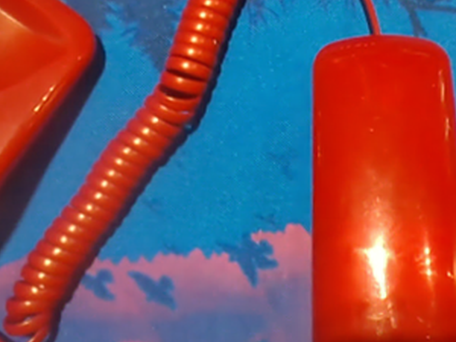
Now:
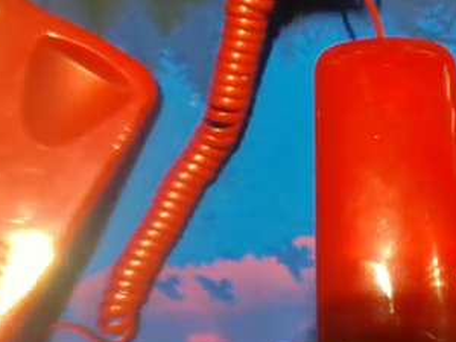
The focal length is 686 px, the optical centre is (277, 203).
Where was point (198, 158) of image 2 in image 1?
[146, 132]
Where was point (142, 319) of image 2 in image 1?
[62, 321]
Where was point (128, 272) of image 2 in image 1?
[48, 263]
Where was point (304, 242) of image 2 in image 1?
[264, 238]
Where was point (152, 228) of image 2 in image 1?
[83, 212]
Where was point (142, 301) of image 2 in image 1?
[64, 299]
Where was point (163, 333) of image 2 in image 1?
[89, 338]
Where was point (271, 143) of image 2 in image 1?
[230, 119]
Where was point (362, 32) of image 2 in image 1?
out of view
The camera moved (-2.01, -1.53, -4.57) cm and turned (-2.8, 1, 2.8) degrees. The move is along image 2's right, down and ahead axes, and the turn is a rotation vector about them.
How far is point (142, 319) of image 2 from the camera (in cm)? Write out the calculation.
Match in image 1: (62, 321)
Lens distortion: small
Corrected for the turn = (62, 321) rotated by (2.8, -1, -2.8) degrees = (56, 298)
Parallax in x = 56 − 142 = -86 px
Pixels from centre = 56 − 277 = -221 px
Depth = (focal length × move right − pixels from centre × move ahead) / parallax = (686 × (-2.01) − (-221) × (-4.57)) / (-86) = (-1378.86 − 1009.97) / (-86) = -2388.83 / (-86) = 27.8 cm
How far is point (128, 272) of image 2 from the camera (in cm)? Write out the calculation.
Match in image 1: (48, 263)
Lens distortion: small
Corrected for the turn = (48, 263) rotated by (2.8, -1, -2.8) degrees = (38, 241)
Parallax in x = 38 − 128 = -90 px
Pixels from centre = 38 − 277 = -239 px
Depth = (focal length × move right − pixels from centre × move ahead) / parallax = (686 × (-2.01) − (-239) × (-4.57)) / (-90) = (-1378.86 − 1092.23) / (-90) = -2471.09 / (-90) = 27.5 cm
